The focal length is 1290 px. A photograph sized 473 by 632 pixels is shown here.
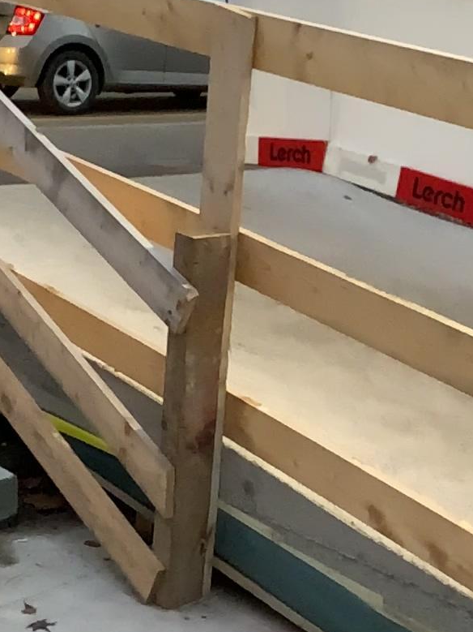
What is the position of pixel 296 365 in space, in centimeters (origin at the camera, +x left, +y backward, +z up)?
(-18, -399, -15)

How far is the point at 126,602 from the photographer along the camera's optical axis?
3.39m

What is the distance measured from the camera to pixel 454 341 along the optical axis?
8.73ft

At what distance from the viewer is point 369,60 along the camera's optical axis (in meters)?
2.78

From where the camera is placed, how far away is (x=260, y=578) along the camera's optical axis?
3299 mm

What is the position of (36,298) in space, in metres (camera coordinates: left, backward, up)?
(0.59, -3.78, 0.05)

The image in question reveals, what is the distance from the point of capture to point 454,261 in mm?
5114

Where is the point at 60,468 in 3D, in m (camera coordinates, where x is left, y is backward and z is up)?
(0.50, -3.65, -0.44)

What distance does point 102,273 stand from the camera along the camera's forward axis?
4.45m

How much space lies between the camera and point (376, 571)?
298 cm

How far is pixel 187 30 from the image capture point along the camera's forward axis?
3.18m

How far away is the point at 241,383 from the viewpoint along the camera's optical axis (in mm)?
3850
